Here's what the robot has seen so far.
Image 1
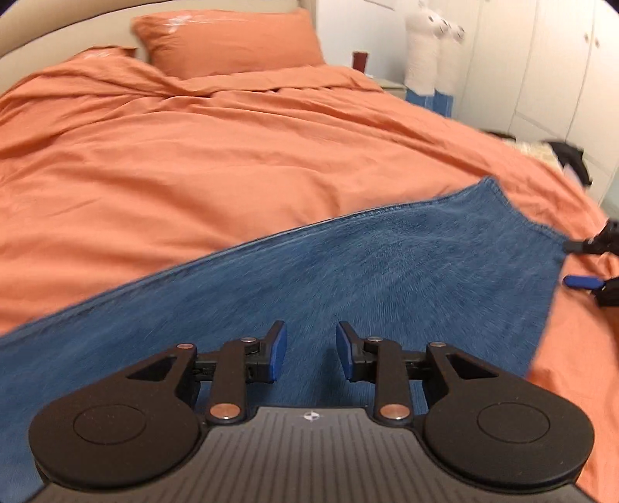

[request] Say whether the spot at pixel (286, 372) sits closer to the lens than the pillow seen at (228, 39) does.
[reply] Yes.
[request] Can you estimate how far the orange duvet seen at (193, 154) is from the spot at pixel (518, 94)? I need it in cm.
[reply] 192.7 centimeters.
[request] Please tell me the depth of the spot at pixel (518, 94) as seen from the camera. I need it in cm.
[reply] 121.4 centimeters.
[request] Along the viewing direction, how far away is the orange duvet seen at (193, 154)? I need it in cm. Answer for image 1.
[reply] 33.6 centimeters.
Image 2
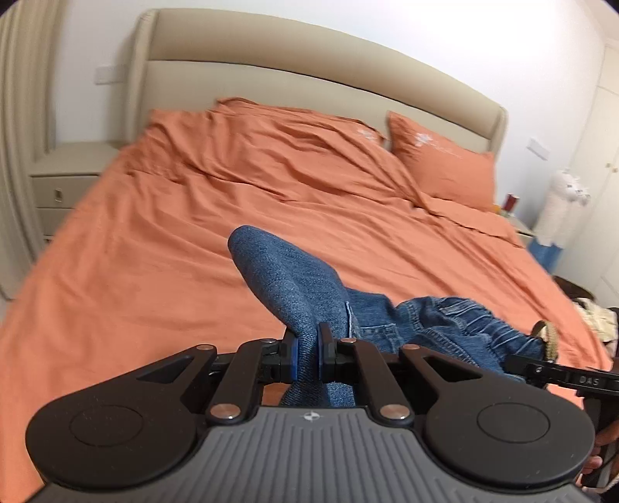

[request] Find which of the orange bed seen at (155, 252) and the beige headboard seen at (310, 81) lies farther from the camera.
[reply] The beige headboard.
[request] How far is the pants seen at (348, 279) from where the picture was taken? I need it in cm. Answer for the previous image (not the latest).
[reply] 20.4 centimeters.
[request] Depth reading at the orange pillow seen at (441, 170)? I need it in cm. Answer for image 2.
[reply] 110.9 centimeters.
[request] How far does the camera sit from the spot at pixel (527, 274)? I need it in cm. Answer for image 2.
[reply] 85.9 centimeters.
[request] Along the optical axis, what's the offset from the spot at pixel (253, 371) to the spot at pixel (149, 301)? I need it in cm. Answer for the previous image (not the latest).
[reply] 8.0 centimeters.
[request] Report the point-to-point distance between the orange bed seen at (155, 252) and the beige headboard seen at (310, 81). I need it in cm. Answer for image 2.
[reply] 94.5 centimeters.
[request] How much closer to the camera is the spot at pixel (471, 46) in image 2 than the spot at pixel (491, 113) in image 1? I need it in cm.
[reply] 41.9 centimeters.
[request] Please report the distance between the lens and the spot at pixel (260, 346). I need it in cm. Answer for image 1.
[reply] 10.5 centimeters.
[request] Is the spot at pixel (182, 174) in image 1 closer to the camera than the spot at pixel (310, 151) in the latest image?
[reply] Yes.
